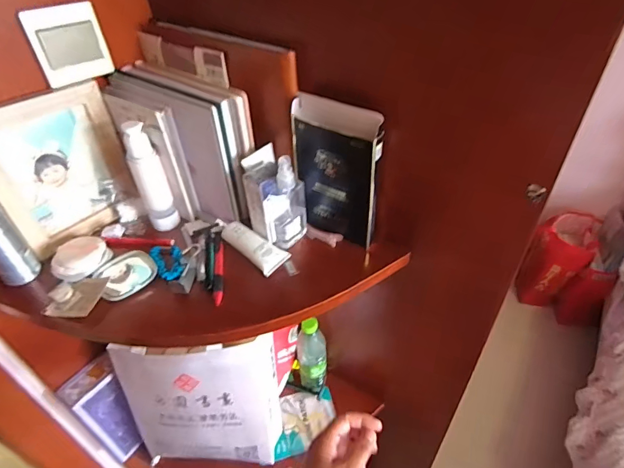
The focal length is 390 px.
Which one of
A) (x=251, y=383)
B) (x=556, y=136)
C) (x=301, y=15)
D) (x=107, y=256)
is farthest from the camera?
(x=251, y=383)

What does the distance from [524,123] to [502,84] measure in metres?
0.05

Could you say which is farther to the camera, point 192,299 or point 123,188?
point 123,188

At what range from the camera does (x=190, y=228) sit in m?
0.62

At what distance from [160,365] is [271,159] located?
38.4 cm

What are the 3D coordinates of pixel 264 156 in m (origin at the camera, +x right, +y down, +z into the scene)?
(-0.066, -0.111, 0.575)

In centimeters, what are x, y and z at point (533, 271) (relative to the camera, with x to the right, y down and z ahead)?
(103.5, 17.6, 174.5)

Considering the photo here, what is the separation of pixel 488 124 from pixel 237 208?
1.227 ft

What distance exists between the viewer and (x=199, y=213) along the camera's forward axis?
64.9 centimetres

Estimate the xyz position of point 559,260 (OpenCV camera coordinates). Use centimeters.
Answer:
(111.1, 11.9, 166.1)

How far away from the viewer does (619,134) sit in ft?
4.86

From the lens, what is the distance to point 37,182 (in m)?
0.56

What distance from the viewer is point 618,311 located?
4.265 feet

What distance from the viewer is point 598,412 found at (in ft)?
3.38

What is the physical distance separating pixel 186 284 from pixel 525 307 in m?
1.74

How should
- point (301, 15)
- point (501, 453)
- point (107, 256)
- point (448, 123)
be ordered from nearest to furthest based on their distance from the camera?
point (448, 123) < point (301, 15) < point (107, 256) < point (501, 453)

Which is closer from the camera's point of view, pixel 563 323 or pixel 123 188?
pixel 123 188

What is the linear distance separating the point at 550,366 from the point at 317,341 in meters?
1.41

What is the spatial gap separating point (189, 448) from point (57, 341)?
0.30 meters

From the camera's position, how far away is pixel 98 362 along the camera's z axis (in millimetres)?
746

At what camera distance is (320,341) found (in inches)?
33.30

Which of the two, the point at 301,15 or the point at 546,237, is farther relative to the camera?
the point at 546,237

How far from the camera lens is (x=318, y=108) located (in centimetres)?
49.9
